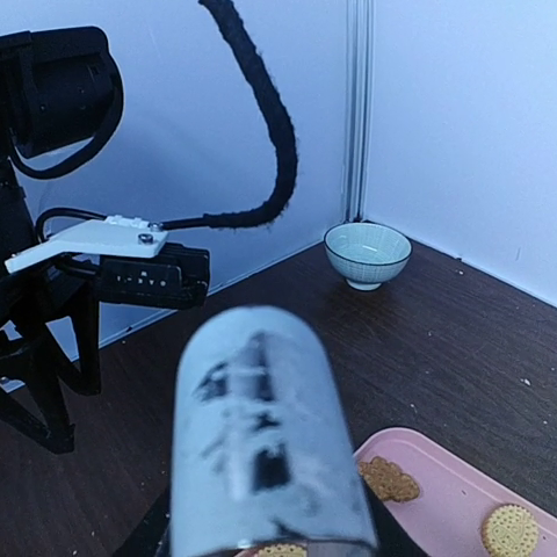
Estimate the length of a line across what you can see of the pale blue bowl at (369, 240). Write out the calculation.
Real size ≈ 10.1 cm
Opposite edges: (328, 257), (409, 257)
Size in pixels = 409 - 328 = 81 px
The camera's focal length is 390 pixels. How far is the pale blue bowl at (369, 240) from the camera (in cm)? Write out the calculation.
Distance = focal length * real size / size in pixels = 390 * 10.1 / 81 = 48.6 cm
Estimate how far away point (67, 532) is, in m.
0.236
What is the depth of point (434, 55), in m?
0.477
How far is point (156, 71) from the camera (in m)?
0.386
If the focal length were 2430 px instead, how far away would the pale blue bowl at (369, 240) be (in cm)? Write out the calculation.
Distance = focal length * real size / size in pixels = 2430 * 10.1 / 81 = 303.0 cm
